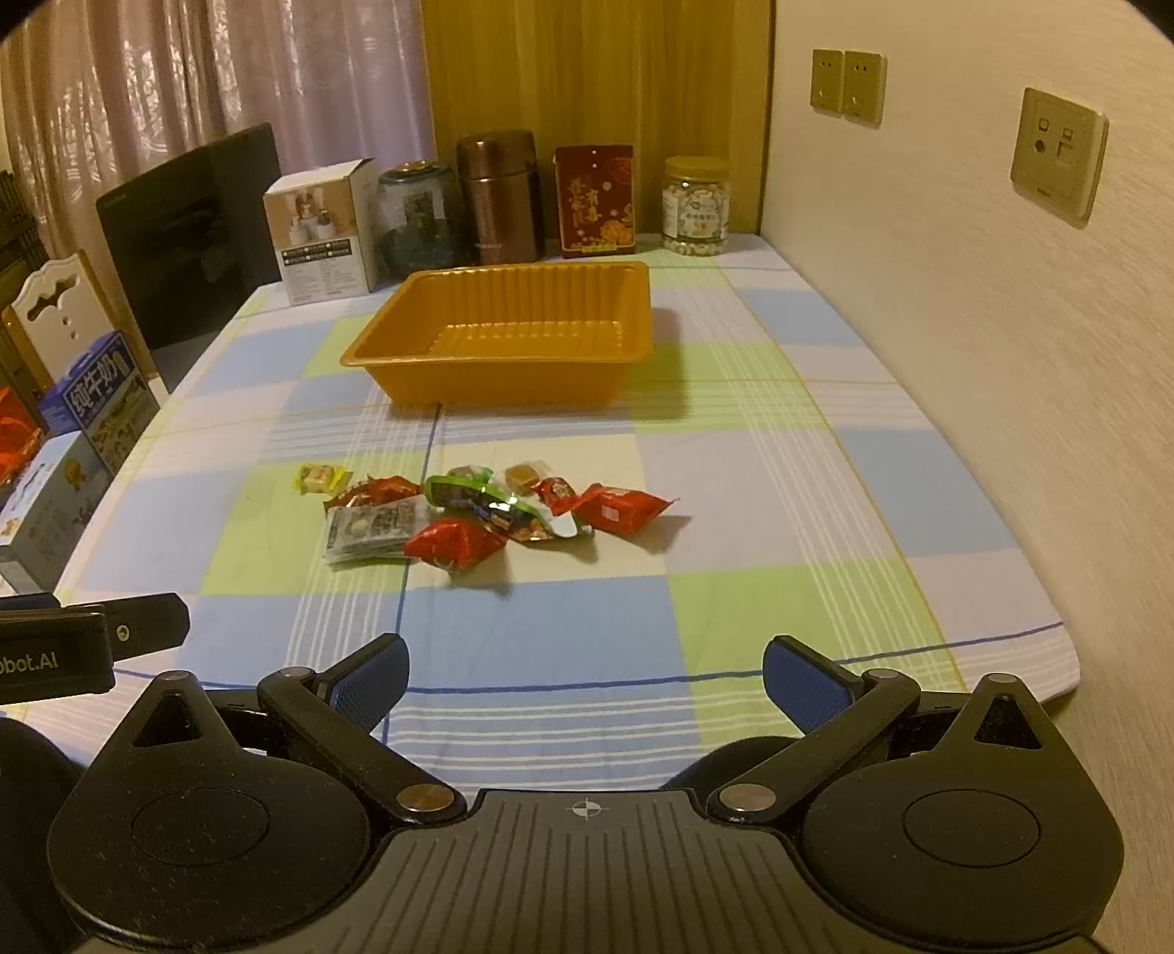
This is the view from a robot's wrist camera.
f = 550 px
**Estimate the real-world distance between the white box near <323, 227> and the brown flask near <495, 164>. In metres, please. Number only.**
0.248

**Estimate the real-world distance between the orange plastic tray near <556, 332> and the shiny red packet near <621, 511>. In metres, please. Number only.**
0.303

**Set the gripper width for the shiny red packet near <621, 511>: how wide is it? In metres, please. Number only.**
0.029

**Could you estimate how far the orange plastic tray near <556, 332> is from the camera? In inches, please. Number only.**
22.8

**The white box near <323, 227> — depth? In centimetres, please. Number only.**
61.3

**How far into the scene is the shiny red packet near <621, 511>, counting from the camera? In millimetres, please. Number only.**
354

